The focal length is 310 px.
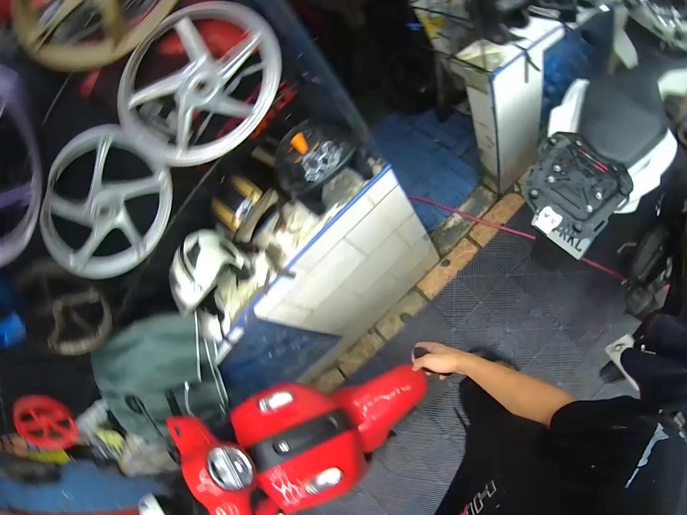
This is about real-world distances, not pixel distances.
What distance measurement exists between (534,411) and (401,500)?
1.412 metres

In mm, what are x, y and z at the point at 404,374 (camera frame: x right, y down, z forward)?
(216, 428, 1049)

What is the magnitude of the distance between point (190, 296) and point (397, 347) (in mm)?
1109

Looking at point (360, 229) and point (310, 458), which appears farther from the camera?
point (360, 229)

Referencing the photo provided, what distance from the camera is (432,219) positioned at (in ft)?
5.626

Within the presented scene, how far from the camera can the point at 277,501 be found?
72.7 cm

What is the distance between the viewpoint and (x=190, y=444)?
0.654 meters

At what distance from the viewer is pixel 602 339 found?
1055 mm

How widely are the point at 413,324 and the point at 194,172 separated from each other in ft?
4.239

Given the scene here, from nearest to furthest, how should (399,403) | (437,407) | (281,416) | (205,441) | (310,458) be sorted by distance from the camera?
(205,441) → (310,458) → (281,416) → (399,403) → (437,407)

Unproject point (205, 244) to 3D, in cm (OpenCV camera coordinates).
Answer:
(-41.6, -4.1, 86.3)

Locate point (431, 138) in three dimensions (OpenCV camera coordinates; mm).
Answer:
(571, -802, 1895)

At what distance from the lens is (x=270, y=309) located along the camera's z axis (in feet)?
3.332

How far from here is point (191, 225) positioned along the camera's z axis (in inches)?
36.65

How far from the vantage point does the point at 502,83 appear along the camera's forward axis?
87.2 cm

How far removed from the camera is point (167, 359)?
2.883 ft

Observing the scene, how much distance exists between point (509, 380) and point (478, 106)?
1041 millimetres

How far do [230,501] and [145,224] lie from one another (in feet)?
2.590

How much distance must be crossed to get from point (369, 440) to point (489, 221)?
1268 millimetres

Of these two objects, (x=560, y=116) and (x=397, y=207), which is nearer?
(x=560, y=116)

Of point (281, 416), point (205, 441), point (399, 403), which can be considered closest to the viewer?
point (205, 441)

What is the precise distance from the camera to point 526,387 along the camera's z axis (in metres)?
0.404
